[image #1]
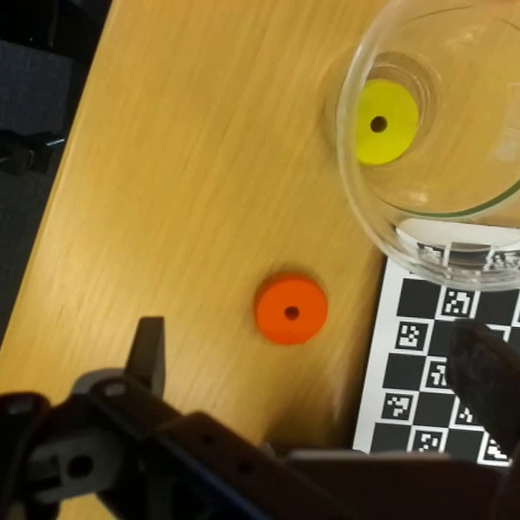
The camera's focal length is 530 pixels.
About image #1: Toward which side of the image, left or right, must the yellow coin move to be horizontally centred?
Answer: Left
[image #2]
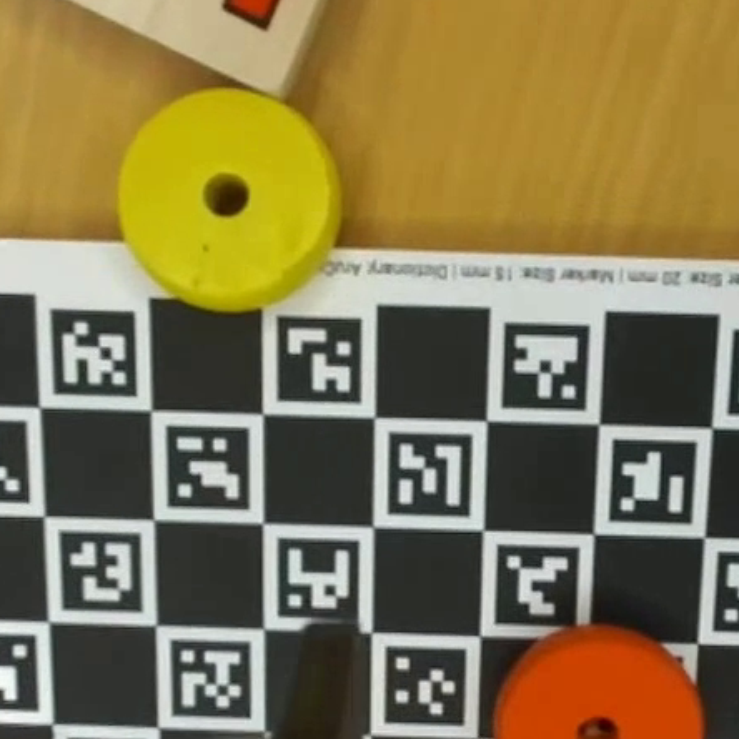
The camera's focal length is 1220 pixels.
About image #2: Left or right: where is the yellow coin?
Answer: Left
